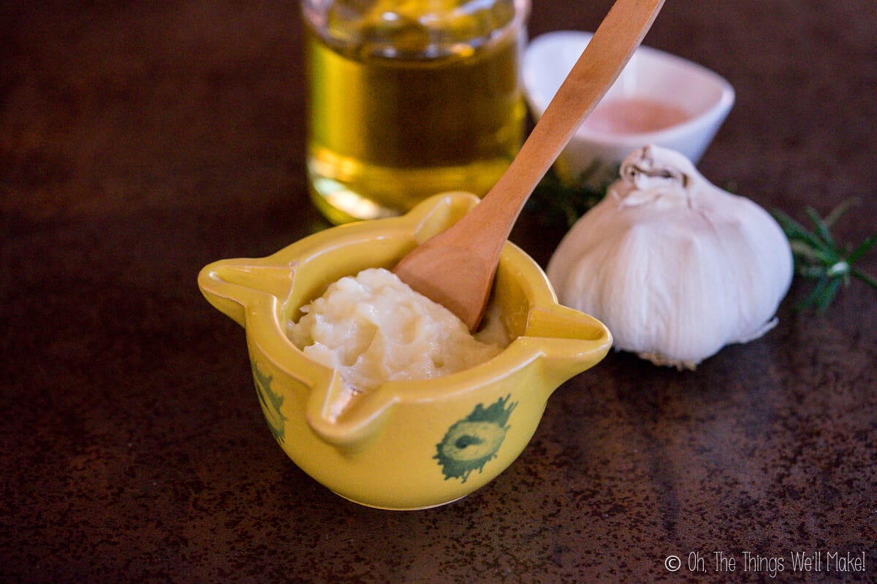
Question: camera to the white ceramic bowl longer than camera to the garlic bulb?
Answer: yes

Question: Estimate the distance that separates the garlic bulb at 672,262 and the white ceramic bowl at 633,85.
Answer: 4.1 inches

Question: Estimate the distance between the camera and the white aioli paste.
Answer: 13.1 inches

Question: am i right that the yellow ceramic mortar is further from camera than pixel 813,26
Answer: no

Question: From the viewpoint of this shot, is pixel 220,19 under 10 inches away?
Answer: no

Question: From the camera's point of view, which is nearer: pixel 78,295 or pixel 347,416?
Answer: pixel 347,416

